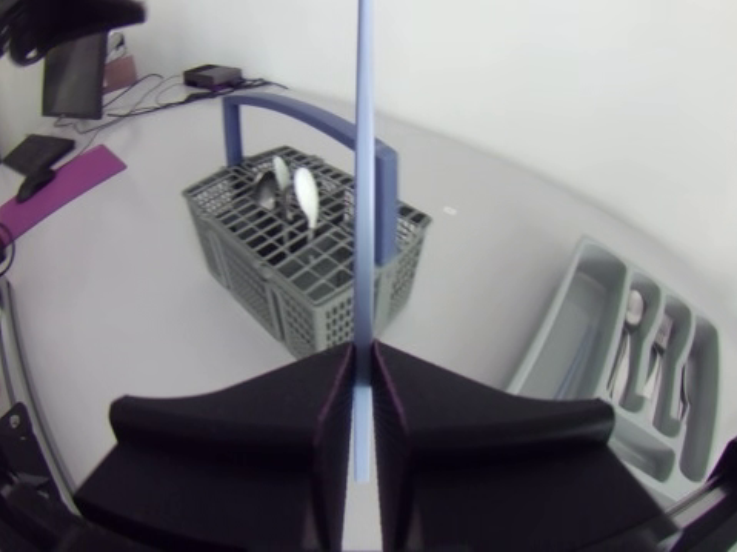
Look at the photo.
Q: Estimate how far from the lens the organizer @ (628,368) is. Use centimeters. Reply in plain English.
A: Relative to the camera, the organizer @ (628,368) sits at a depth of 33.0 centimeters.
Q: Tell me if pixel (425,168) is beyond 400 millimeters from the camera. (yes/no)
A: yes
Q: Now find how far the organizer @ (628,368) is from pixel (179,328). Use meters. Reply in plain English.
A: The actual distance between pixel (179,328) and the organizer @ (628,368) is close to 0.532 meters.
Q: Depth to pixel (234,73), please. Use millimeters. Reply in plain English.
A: The camera sees pixel (234,73) at a depth of 953 millimeters.
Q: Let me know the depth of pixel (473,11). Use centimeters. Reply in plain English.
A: The estimated depth of pixel (473,11) from the camera is 53.3 centimeters.
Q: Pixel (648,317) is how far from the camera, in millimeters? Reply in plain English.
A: Pixel (648,317) has a depth from the camera of 363 millimeters.
